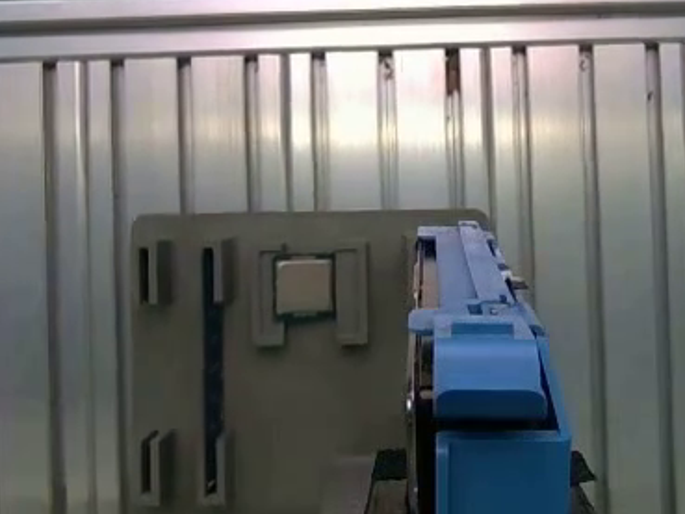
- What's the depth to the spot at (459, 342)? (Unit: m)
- 0.12 metres.
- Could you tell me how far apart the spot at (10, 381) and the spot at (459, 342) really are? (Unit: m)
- 0.41 metres.
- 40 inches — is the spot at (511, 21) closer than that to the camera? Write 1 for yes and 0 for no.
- 1
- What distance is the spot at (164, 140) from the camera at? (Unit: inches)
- 18 inches.
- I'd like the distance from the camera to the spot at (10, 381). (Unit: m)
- 0.46 metres.
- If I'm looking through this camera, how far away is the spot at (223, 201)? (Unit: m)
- 0.45 metres.
